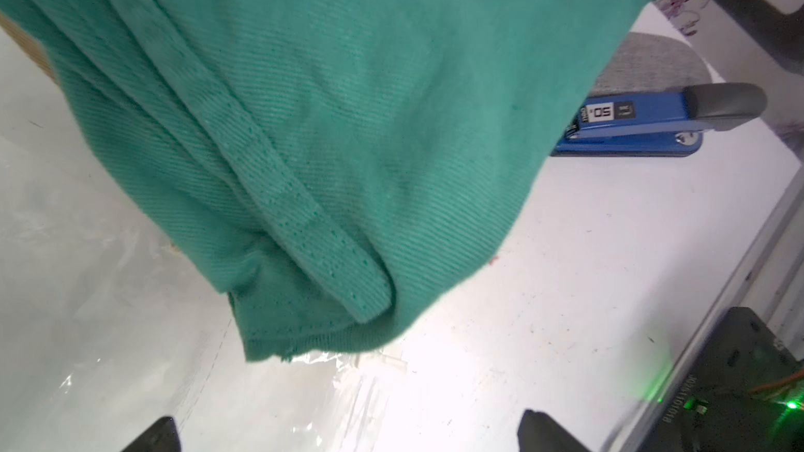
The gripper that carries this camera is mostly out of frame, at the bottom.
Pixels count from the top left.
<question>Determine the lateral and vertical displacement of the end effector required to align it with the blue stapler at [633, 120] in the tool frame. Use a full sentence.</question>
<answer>The in-plane displacement between the gripper axis and the blue stapler at [633, 120] amounts to 21.1 cm right and 4.1 cm up.</answer>
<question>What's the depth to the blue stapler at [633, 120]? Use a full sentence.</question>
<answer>In camera coordinates, the blue stapler at [633, 120] has a depth of 26.3 cm.</answer>
